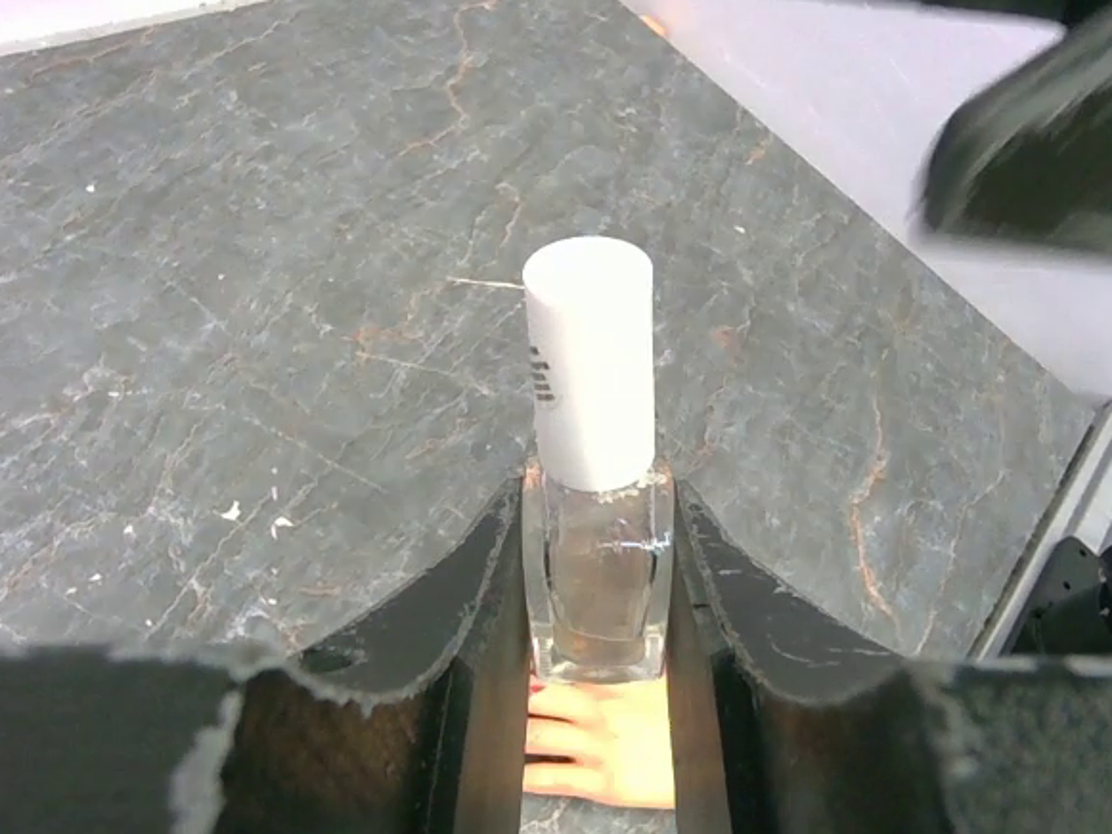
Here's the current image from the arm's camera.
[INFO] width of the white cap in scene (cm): 1.5
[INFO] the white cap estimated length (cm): 3.3
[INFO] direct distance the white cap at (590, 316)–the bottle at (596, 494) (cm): 2.8
